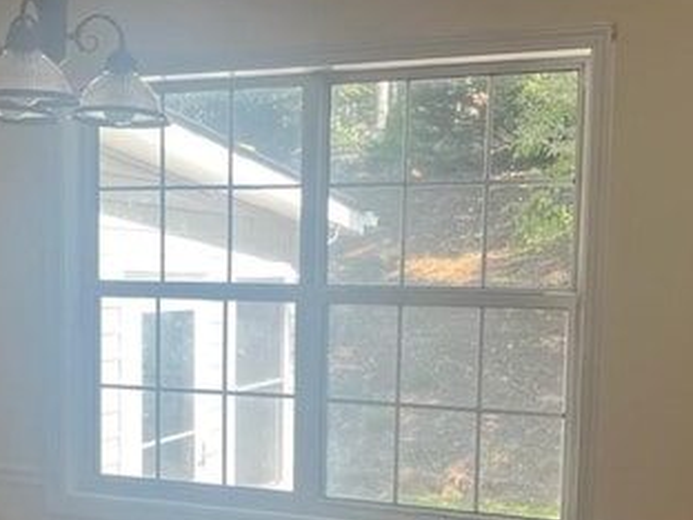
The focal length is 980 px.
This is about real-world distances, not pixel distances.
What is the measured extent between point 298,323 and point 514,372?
69cm

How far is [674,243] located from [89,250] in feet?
6.19

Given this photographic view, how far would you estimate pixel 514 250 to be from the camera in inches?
116

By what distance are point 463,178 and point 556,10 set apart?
1.71 ft

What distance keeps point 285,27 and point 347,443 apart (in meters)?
1.30

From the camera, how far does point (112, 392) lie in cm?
337

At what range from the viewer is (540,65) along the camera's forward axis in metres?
2.93

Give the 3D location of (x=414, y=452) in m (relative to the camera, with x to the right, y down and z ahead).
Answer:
(0.21, 0.59, 3.01)

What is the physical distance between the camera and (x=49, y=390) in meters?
3.30

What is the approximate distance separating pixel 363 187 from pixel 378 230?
0.46 ft

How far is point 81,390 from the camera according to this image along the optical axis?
3368 mm

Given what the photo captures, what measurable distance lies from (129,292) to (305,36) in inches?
40.5

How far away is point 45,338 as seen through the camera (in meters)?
3.30

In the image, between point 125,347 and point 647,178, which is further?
point 125,347

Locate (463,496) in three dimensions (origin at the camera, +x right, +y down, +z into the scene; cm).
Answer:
(35, 72, 296)

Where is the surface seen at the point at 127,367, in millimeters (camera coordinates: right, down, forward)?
(-761, 374, 3356)

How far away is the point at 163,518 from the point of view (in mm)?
3160

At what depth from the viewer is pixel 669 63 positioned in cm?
274

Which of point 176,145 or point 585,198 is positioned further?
point 176,145

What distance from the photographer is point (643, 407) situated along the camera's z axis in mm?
2716
